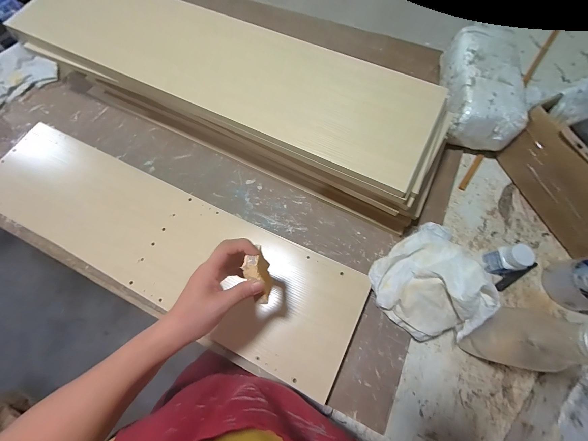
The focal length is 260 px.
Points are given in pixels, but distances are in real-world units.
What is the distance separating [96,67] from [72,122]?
0.184 metres

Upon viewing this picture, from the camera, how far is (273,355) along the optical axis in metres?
0.404

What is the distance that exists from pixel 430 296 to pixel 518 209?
316 mm

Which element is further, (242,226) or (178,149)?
(178,149)

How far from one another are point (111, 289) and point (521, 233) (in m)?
0.808

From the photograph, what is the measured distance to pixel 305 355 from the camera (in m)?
0.403

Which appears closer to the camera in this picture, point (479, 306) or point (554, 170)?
point (479, 306)

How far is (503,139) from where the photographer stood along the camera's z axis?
1.622 ft

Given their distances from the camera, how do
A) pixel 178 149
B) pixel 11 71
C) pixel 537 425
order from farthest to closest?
pixel 11 71 → pixel 178 149 → pixel 537 425

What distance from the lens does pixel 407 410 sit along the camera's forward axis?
409 mm

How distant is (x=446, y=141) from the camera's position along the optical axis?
0.510 m

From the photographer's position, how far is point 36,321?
146.0cm

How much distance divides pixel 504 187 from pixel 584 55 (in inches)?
18.31

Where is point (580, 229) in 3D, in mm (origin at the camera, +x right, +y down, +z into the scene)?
(514, 16, 459)

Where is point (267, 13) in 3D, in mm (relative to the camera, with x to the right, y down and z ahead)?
(-76, -596, 736)

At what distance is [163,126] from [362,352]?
63.7 cm

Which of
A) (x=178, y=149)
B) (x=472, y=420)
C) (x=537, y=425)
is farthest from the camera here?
(x=178, y=149)

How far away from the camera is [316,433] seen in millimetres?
252

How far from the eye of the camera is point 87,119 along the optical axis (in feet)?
2.068

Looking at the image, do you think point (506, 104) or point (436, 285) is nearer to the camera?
point (436, 285)

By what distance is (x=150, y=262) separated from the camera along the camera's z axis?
46.4cm

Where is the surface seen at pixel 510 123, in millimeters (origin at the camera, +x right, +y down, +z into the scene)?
(399, -180, 472)

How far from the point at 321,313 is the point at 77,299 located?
5.509 ft
